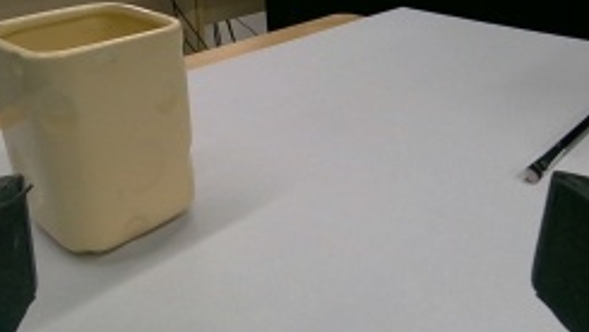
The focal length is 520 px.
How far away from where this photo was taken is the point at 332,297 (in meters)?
0.245

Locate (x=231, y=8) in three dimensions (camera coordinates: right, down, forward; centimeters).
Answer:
(-23.5, -58.4, 191.6)

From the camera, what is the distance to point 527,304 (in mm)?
247

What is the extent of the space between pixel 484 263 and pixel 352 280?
2.67 inches

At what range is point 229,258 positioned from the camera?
267mm

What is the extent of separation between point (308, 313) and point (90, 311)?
0.099 meters

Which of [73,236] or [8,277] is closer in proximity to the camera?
[8,277]

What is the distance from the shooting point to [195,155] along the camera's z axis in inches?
14.29

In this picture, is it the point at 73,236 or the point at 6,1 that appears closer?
the point at 73,236

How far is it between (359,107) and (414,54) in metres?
0.159

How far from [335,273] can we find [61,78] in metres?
0.156

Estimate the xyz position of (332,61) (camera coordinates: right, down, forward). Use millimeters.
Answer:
(37, -107, 543)

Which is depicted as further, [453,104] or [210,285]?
[453,104]

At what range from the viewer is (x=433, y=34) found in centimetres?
63.1

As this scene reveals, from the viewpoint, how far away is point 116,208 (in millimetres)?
253

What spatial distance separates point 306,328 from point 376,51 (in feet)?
1.331

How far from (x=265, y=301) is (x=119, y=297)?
6.9 centimetres

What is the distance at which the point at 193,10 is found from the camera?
178.0cm

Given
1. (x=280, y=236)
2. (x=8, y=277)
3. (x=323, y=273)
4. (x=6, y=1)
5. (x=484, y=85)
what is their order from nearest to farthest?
1. (x=8, y=277)
2. (x=323, y=273)
3. (x=280, y=236)
4. (x=484, y=85)
5. (x=6, y=1)

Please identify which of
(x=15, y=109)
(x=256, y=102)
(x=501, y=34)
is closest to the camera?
(x=15, y=109)

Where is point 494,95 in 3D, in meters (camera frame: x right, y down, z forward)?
(0.167, -0.060, 0.467)

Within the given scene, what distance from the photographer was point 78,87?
21.3 centimetres

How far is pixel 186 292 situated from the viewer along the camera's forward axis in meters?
0.243
